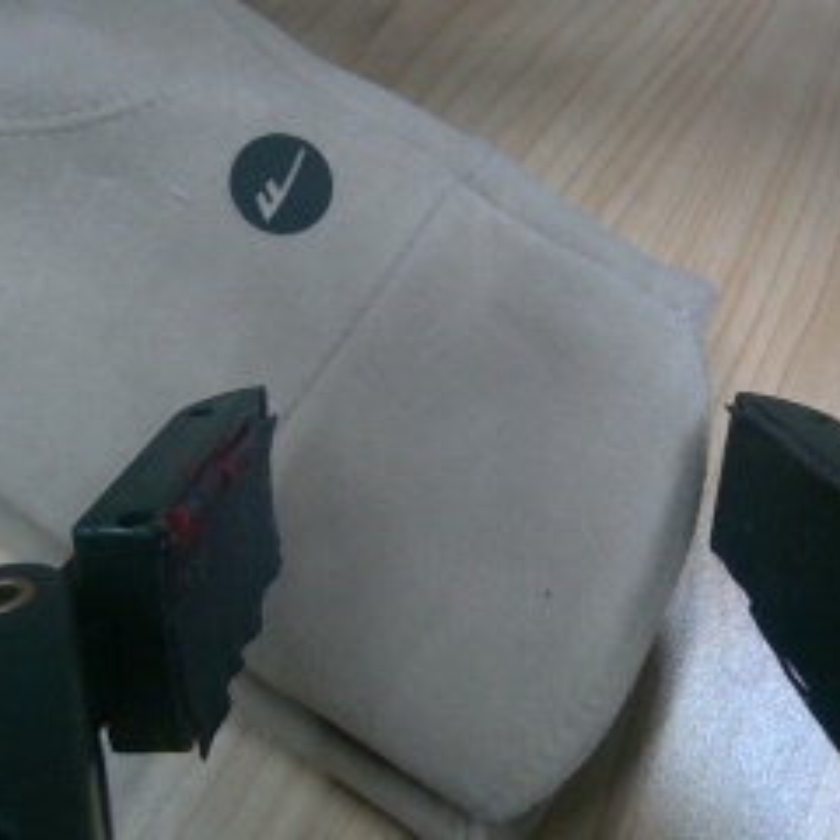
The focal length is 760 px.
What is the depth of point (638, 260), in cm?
11.9
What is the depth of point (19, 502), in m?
0.093
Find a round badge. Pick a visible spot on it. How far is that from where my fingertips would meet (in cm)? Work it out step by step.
Where the fingertips would meet: pixel (492, 471), depth ≈ 11.4 cm
Round badge: pixel (281, 169), depth ≈ 11.4 cm
Forward = object depth − fingertip depth = 11.4 − 11.4 = 0.0 cm
Right of the fingertips ≈ -3.2 cm
Down from the fingertips ≈ -4.5 cm
Straight-line distance = √(forward² + right² + down²) = √(0.0² + (-3.2)² + (-4.5)²) = 5.5 cm
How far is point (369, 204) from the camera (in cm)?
11.5
